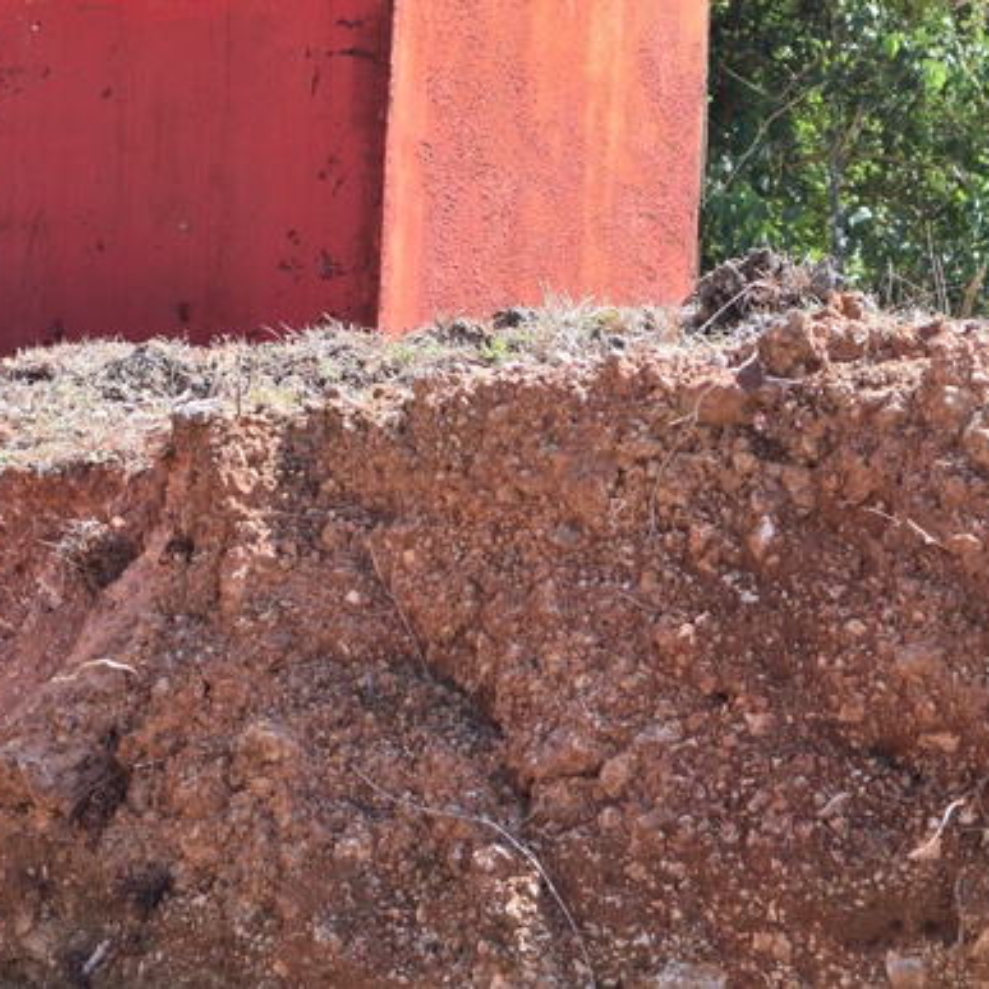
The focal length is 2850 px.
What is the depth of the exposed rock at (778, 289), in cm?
580.9
